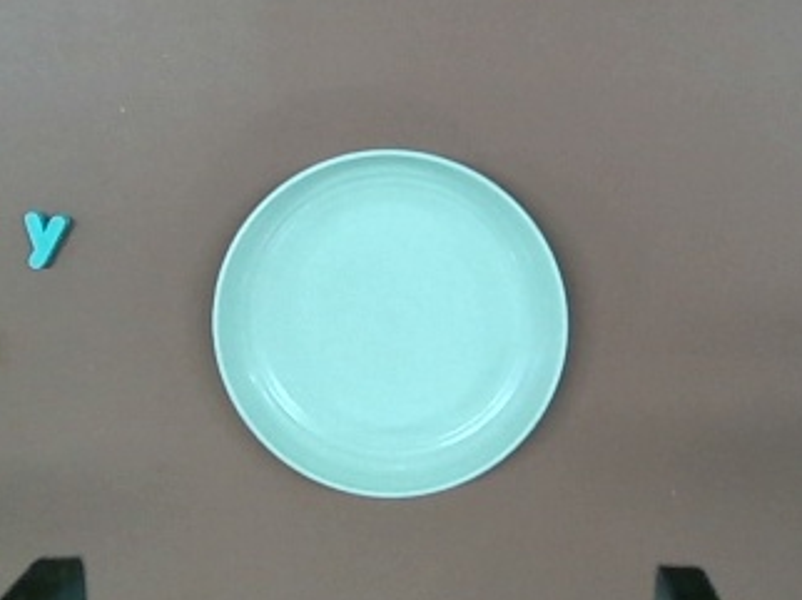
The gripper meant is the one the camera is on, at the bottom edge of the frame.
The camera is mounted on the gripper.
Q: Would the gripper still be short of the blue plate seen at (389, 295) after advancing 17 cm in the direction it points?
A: yes
